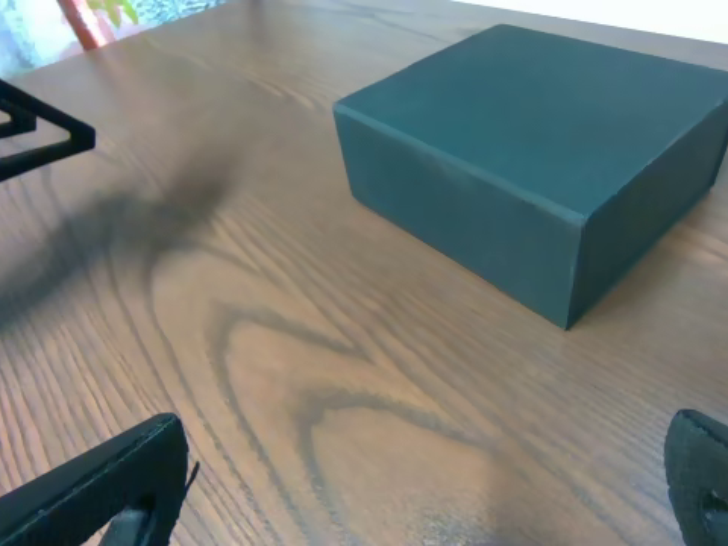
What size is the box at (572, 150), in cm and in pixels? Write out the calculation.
Actual size ≈ 21.4 cm
Edges: (424, 58), (679, 217)
Apparent size = √((679 - 424)² + (217 - 58)²) = 301 px
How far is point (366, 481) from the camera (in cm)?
23.3
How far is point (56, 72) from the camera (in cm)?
71.9
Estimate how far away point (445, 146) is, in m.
0.284
